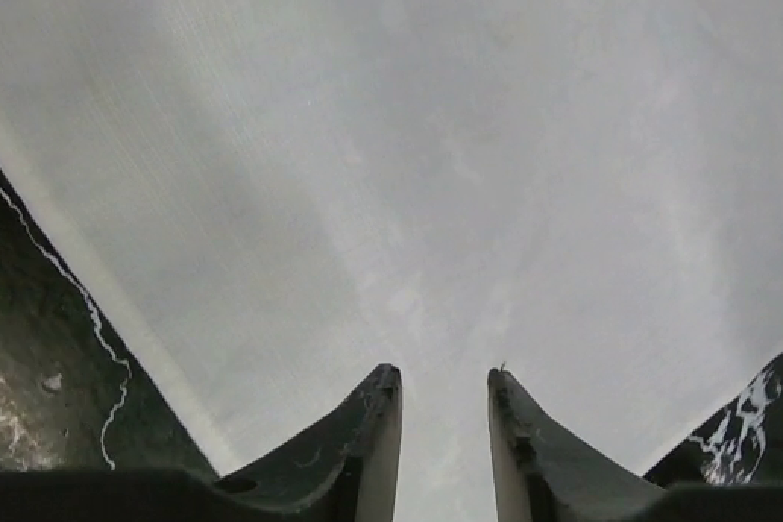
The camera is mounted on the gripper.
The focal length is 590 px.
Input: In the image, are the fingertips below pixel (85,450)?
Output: No.
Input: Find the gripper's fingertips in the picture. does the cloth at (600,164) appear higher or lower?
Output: In the picture, the cloth at (600,164) appears higher than the gripper's fingertips.
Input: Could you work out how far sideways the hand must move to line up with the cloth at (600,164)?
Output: Should be 6.6 centimeters right.
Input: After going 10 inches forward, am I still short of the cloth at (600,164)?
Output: No
